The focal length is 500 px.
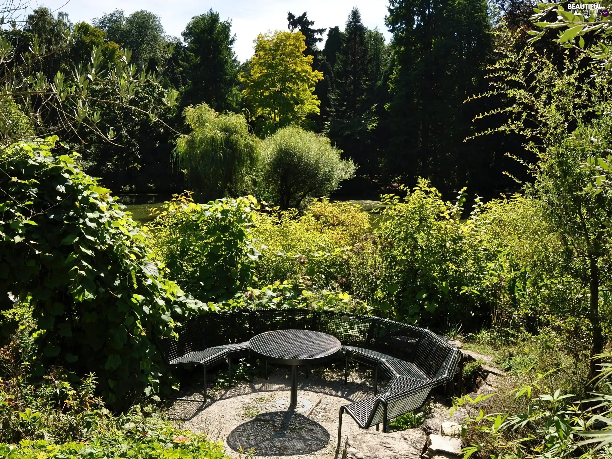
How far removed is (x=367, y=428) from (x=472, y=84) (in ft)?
98.8

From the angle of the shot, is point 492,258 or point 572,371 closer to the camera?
point 572,371

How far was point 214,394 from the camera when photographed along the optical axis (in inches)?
211

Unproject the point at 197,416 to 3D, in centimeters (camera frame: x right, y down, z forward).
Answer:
(-106, 182, 488)

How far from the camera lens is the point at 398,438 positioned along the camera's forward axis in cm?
385

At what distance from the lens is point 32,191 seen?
4070mm

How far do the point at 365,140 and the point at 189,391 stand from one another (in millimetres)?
33041

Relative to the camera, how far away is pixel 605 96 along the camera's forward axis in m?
4.34

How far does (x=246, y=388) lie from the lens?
18.2 ft

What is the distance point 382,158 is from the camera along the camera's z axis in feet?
120

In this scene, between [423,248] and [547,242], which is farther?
[423,248]

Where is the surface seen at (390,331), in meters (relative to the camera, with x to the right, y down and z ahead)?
(0.97, 1.16, 5.73)

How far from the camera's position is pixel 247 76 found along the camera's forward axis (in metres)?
35.9

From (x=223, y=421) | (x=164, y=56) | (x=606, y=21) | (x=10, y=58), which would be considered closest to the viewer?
(x=606, y=21)

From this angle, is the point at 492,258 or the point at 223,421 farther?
the point at 492,258

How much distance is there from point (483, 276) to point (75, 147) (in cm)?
2134

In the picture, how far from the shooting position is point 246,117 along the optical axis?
37.3 metres

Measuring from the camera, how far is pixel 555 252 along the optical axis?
410cm

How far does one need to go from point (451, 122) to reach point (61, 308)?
29499mm

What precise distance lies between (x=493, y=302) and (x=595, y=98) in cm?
329

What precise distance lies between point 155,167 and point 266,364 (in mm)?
31695

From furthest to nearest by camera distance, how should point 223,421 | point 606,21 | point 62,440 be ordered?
point 223,421, point 62,440, point 606,21

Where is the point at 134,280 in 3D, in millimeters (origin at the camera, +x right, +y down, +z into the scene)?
(-1511, 453, 4402)
